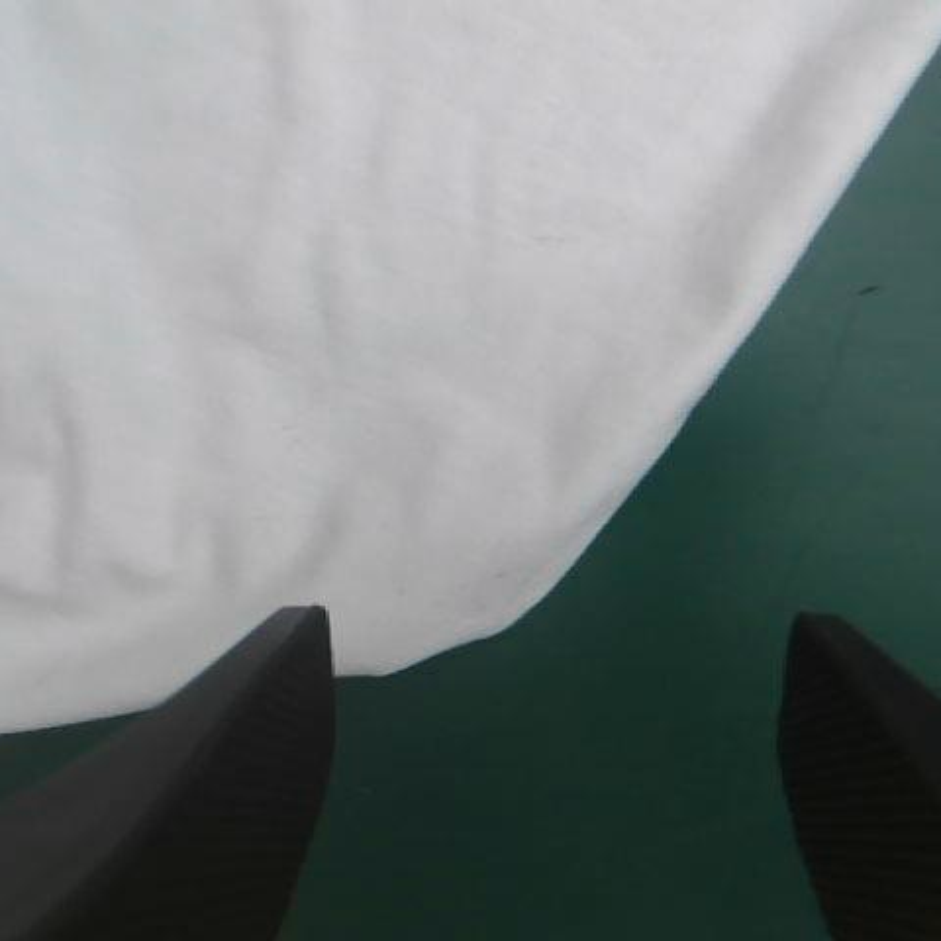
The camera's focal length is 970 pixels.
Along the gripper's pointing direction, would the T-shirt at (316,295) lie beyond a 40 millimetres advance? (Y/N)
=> Y
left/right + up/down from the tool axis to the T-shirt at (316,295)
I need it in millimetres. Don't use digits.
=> left by forty-eight millimetres / up by twenty-nine millimetres
